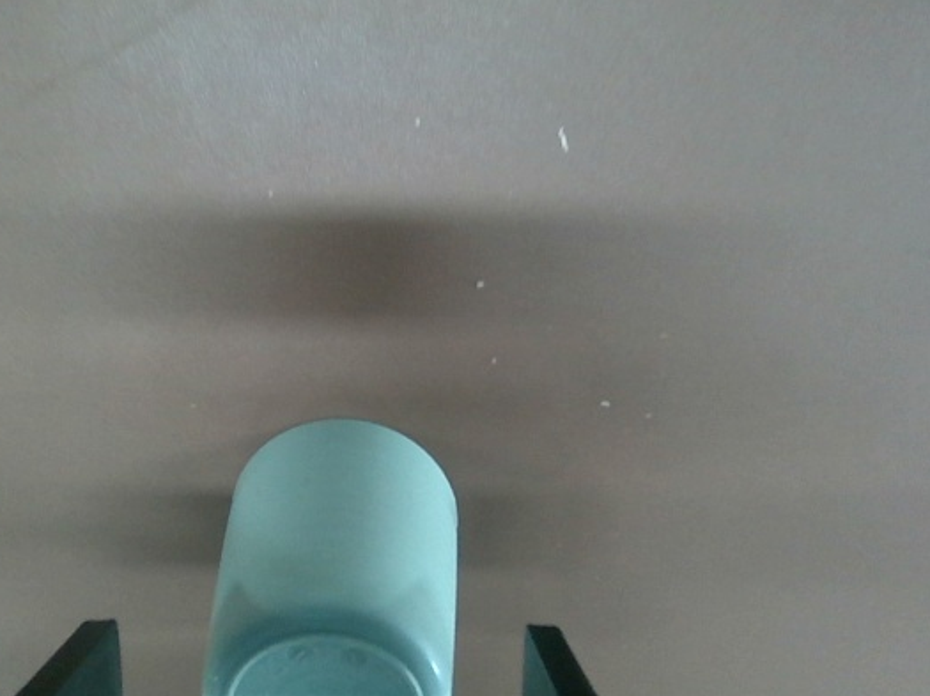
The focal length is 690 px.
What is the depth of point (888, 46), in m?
0.179
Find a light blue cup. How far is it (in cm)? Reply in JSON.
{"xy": [328, 668], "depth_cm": 14.1}
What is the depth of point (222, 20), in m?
0.177
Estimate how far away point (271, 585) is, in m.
0.151
